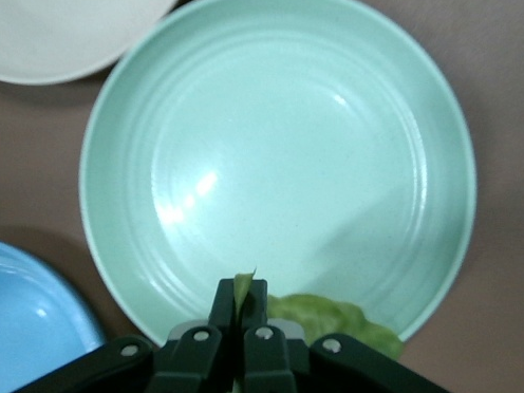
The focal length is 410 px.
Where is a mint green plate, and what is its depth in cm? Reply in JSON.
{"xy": [278, 158], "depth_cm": 21.5}
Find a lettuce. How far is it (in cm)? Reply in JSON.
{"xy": [335, 317], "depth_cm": 15.3}
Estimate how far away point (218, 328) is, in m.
0.123
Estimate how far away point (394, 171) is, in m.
0.205
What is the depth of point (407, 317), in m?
0.191
